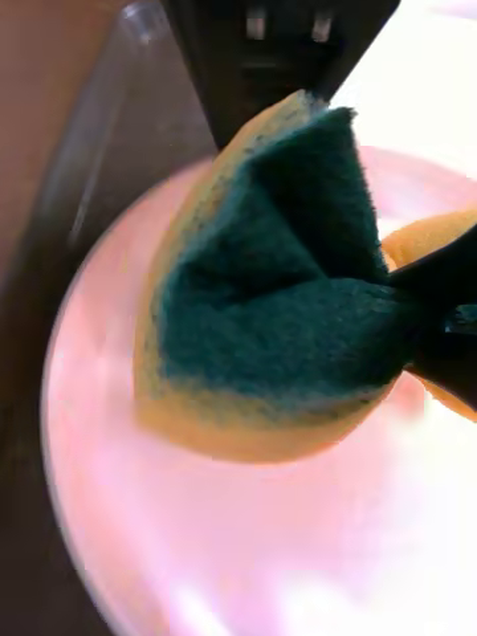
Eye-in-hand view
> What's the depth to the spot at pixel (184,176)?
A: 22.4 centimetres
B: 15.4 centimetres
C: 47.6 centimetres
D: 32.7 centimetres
A
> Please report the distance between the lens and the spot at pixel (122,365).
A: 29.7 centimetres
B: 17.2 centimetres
B
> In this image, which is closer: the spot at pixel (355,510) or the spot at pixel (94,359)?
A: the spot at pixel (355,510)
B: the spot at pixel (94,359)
A
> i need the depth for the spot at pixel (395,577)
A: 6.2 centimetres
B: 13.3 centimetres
B
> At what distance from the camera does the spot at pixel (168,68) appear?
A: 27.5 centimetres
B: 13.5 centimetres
A
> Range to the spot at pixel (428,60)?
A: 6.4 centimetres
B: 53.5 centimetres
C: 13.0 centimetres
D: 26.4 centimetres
D
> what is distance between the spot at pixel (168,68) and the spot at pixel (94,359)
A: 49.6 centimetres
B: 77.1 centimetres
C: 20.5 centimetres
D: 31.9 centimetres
C
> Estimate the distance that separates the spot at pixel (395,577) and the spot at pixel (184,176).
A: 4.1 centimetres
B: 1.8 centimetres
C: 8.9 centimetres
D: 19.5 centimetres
D
